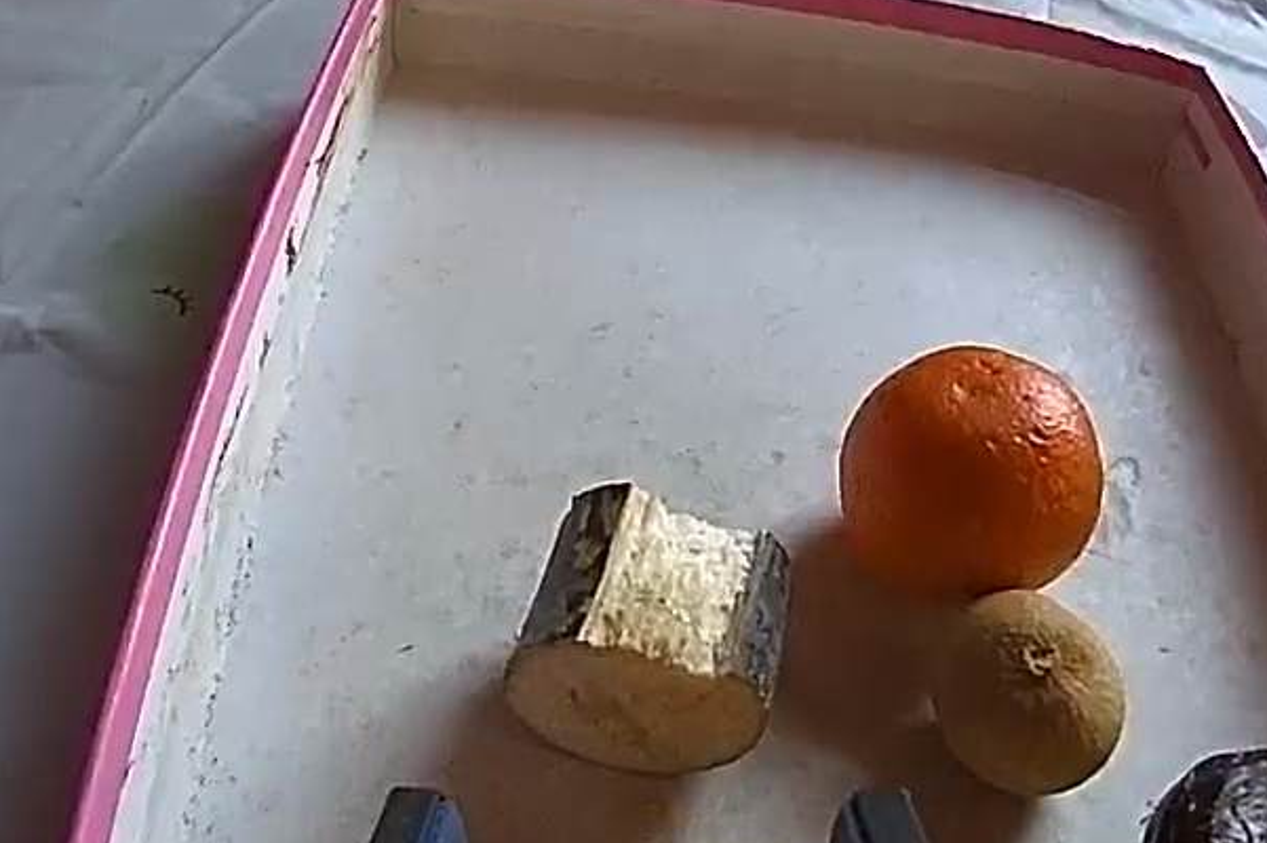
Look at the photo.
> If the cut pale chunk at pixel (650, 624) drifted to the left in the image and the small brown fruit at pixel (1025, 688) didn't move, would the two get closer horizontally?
No
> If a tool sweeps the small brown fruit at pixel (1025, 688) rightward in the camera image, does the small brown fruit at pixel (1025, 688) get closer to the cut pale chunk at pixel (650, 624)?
No
